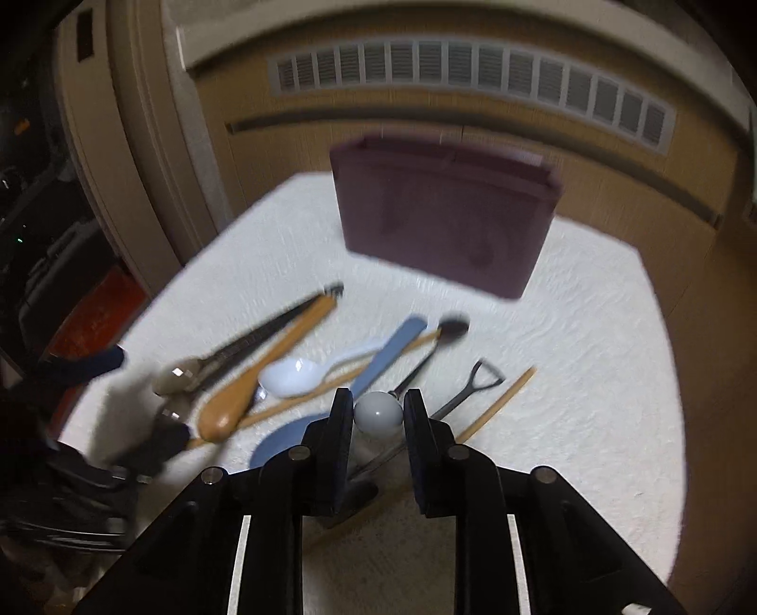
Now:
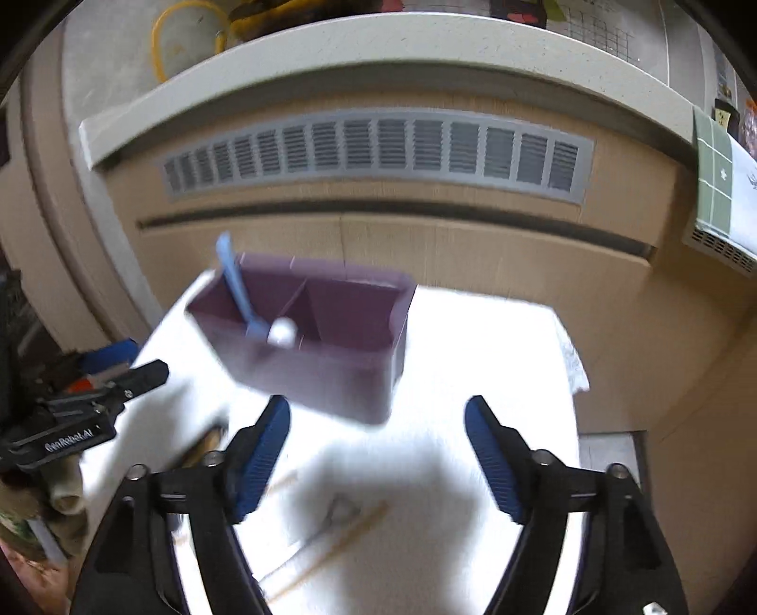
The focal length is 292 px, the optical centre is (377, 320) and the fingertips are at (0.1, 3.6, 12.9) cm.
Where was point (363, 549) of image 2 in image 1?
[506, 417]
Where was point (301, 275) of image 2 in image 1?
[451, 148]
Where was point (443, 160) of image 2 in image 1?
[561, 97]
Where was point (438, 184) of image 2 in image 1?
[555, 116]
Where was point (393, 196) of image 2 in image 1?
[516, 118]
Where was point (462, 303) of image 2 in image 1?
[565, 227]
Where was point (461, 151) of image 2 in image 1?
[576, 93]
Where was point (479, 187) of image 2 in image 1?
[588, 126]
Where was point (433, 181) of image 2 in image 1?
[551, 113]
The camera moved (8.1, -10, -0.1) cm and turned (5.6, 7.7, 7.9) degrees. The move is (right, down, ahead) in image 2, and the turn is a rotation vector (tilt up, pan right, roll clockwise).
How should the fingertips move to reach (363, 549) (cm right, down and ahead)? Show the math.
Match in image 1: (506, 417)
Lens distortion: too large to triangulate
Depth by eye ≈ 17.1 cm
Right of the camera ≈ -1.1 cm
Down from the camera ≈ 17.4 cm
Offset = (right, down, depth) − fingertips = (-1.1, 17.4, 17.1) − (0.1, 3.6, 12.9) = (-1.2, 13.8, 4.2) cm
Between the fingers? no
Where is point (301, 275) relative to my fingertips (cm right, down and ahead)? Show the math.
Match in image 1: (451, 148)
Lens distortion: too large to triangulate
Depth by eye ≈ 24.6 cm
Right of the camera ≈ -6.6 cm
Down from the camera ≈ -4.0 cm
Offset = (right, down, depth) − fingertips = (-6.6, -4.0, 24.6) − (0.1, 3.6, 12.9) = (-6.7, -7.6, 11.7) cm
Between the fingers? no
